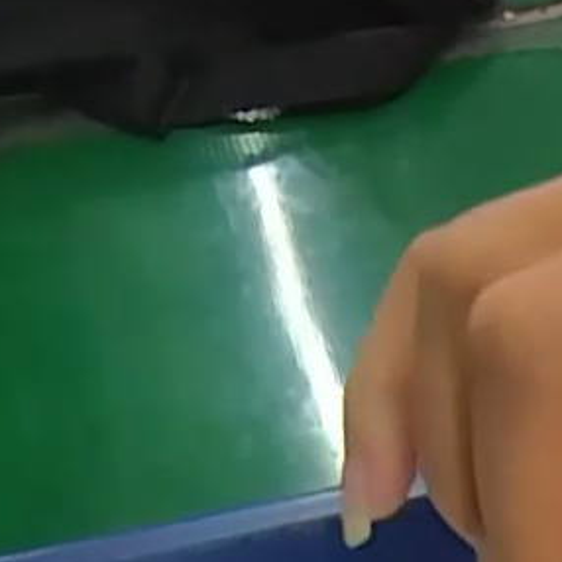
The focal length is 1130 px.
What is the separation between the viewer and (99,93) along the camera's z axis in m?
0.454

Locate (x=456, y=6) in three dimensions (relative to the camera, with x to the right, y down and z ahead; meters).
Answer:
(0.071, -0.111, 0.457)

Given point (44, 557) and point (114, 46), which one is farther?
point (114, 46)

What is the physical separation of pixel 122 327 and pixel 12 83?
132mm

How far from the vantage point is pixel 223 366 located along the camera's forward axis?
36.2 centimetres

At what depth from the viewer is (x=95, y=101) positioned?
1.493 feet

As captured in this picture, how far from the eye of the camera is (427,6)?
1.484 feet

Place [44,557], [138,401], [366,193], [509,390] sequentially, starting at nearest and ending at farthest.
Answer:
[509,390], [44,557], [138,401], [366,193]

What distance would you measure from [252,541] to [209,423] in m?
0.072

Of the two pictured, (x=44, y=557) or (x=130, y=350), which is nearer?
(x=44, y=557)

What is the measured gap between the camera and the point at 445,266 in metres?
0.145

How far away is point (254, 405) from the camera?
350mm

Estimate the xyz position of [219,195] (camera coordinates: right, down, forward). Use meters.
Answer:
(-0.022, -0.031, 0.415)

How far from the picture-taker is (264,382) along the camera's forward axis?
358 mm

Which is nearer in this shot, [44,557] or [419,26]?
[44,557]

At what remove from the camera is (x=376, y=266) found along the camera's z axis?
394 millimetres

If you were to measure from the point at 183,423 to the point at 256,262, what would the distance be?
0.228 feet

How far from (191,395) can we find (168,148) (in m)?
0.121

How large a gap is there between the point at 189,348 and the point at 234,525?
0.095 meters

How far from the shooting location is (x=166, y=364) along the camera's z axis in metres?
0.362

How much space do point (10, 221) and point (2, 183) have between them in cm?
2.3

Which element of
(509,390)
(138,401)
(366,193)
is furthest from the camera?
(366,193)

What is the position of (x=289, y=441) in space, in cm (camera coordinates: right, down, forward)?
(0.3, 4.8, 34.1)
